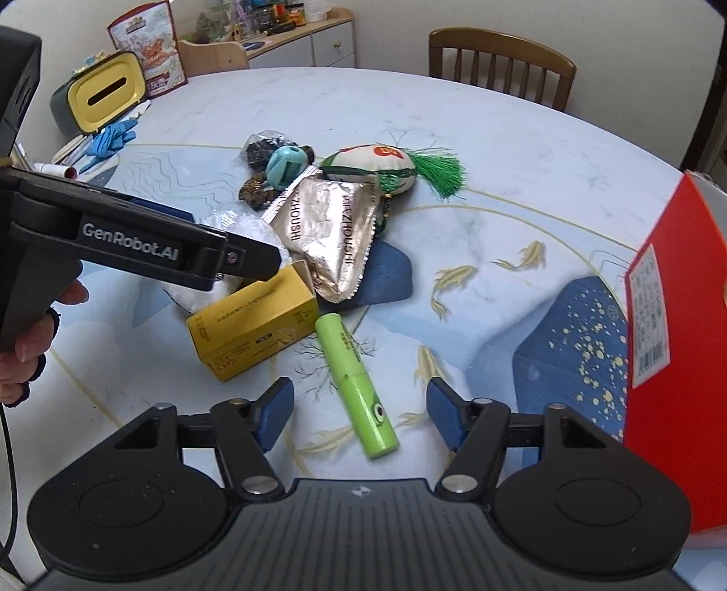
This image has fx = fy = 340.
Next: the spot at (99,111) or the spot at (299,408), which is closer to the camera? Reply in plain English. I'd say the spot at (299,408).
Could you check which is nearer to the camera, the spot at (577,246) or the spot at (287,329)? Reply in plain English. The spot at (287,329) is in front.
I need to know which is nearer the camera, the green tube at pixel (356,387) or the spot at (117,369). Reply in plain English. That's the green tube at pixel (356,387).
what is the distance from camera to the spot at (330,305) minus the distance to the yellow box at pixel (254,325)
Reply in plain English. That's about 4.3 centimeters.
I'd like the distance from the camera to the spot at (107,396). Reply in plain English. I'd estimate 17.8 centimeters.
